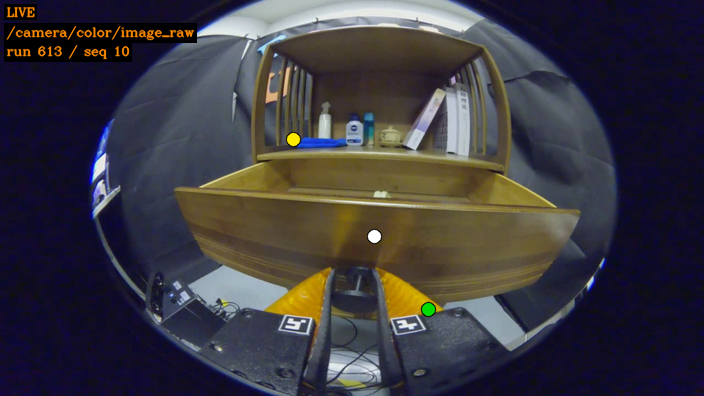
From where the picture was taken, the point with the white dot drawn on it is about 129 millimetres away.
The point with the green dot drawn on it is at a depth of 76 millimetres.
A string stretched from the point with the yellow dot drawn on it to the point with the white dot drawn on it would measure 515 millimetres.
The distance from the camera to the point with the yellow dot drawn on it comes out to 519 millimetres.
